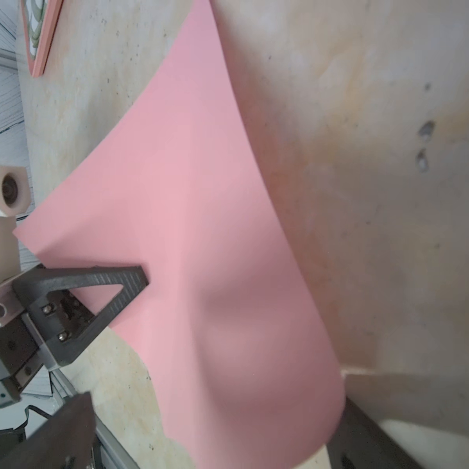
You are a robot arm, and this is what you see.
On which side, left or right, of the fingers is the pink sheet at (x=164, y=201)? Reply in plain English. Left.
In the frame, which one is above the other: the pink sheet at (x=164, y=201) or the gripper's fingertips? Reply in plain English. In the frame, the pink sheet at (x=164, y=201) is above the gripper's fingertips.
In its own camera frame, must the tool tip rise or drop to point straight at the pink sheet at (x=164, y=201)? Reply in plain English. Up, in the image.
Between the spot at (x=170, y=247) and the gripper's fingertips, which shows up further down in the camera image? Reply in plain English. The gripper's fingertips are further down in the camera image.
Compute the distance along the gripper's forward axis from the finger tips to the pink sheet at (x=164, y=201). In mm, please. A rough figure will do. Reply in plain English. The pink sheet at (x=164, y=201): 89mm.
